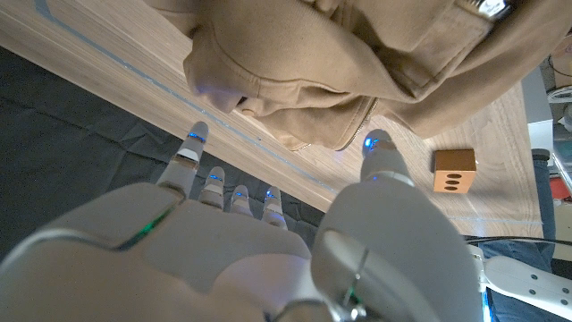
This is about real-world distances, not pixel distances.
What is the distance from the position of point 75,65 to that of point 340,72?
59.8cm

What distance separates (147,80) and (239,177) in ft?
1.67

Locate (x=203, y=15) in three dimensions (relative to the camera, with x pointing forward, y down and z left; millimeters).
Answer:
(203, -142, 81)

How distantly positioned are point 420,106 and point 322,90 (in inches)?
4.00

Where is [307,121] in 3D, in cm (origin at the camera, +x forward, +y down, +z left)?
(25.4, -5.3, -3.3)

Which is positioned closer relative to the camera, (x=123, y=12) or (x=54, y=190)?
(x=123, y=12)

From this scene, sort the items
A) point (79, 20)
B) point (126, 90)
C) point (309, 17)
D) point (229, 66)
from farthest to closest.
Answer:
point (126, 90)
point (79, 20)
point (229, 66)
point (309, 17)

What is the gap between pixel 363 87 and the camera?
0.18 m

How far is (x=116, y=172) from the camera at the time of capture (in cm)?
64.6

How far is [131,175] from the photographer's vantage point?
667mm

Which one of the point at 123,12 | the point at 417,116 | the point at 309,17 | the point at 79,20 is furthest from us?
the point at 79,20

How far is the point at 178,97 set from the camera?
445 mm

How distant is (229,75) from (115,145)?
2.204 feet

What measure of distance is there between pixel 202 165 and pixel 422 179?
2.371 feet

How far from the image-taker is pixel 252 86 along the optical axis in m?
0.18

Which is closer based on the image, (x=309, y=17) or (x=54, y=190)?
(x=309, y=17)

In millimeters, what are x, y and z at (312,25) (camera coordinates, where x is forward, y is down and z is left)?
(150, -98, -23)

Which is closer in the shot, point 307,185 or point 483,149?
point 483,149

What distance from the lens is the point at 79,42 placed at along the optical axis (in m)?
0.37

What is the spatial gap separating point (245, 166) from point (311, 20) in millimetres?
630

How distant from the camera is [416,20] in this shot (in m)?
0.14

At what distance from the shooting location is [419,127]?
0.711 ft

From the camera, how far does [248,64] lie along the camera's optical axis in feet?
0.57
